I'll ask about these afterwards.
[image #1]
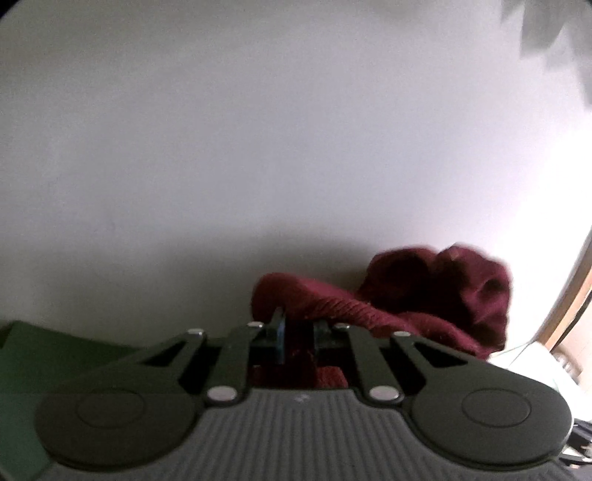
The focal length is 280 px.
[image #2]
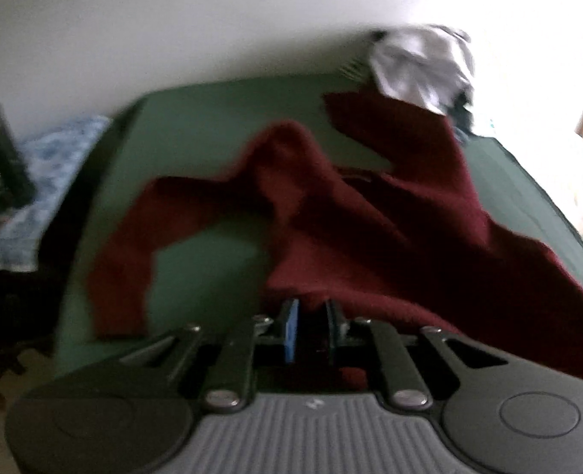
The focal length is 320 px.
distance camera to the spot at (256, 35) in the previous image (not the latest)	22.0cm
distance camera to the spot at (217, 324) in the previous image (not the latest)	39.6cm
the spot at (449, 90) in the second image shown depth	49.9cm
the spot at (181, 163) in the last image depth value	48.6cm
